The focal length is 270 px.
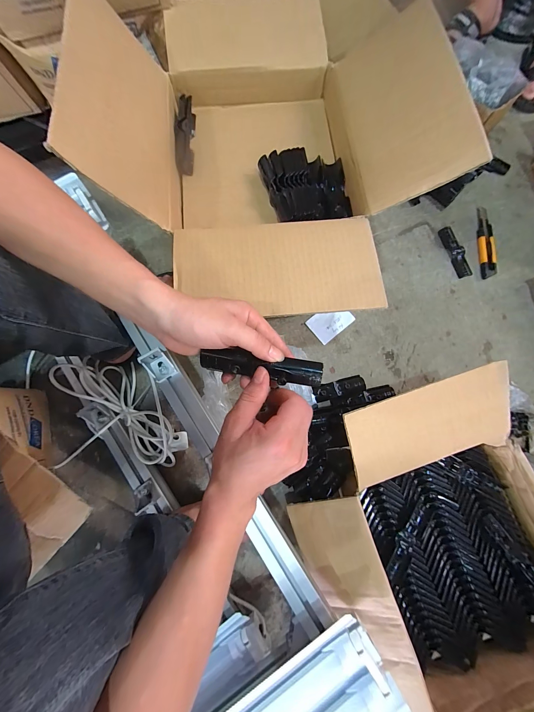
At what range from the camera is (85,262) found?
23.4 centimetres

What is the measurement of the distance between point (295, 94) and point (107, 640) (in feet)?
2.508

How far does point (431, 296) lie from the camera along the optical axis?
0.645 meters

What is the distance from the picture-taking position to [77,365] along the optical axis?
1.771ft

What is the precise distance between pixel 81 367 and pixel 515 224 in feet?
3.483

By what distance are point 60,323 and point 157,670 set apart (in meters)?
0.349

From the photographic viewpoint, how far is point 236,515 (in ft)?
0.844

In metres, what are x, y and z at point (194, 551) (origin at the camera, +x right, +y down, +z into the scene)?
(-0.065, 0.175, 0.244)

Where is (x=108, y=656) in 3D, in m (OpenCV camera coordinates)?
(-0.121, 0.228, 0.207)

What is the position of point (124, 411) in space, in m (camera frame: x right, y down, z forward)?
(-0.278, 0.108, 0.533)

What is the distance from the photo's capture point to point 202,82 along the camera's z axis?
461 mm

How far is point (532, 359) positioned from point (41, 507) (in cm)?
101.0

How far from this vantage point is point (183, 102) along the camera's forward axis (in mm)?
474

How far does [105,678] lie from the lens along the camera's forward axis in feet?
0.712

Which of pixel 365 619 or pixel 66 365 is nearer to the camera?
pixel 365 619

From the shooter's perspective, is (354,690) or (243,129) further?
(243,129)

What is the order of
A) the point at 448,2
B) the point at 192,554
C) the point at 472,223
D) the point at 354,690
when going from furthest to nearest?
the point at 448,2 > the point at 472,223 > the point at 354,690 > the point at 192,554

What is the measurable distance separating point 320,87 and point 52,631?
76.9 cm

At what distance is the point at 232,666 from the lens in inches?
16.16

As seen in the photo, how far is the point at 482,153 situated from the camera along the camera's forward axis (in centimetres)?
31.4

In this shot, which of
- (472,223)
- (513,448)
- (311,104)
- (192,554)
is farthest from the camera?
(472,223)

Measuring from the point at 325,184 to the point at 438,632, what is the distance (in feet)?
2.478

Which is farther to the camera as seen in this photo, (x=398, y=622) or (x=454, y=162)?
(x=398, y=622)
